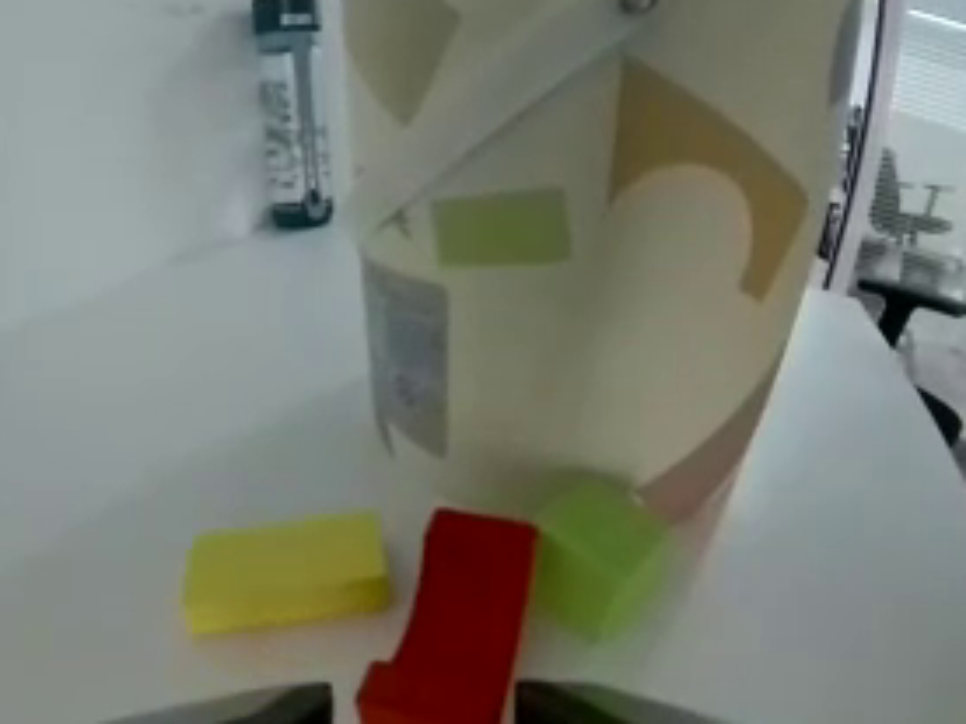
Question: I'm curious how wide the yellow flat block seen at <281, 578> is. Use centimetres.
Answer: Roughly 3.3 centimetres.

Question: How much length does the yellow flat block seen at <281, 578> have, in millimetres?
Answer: Approximately 61 millimetres.

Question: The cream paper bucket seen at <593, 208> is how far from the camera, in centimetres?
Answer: It's about 11.7 centimetres away.

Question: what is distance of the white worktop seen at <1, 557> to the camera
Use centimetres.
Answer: Close to 17.1 centimetres.

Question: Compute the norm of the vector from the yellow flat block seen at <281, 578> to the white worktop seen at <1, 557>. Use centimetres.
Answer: Around 12.4 centimetres, point to point.

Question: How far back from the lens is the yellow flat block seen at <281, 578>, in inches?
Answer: It's roughly 5.8 inches from the lens.

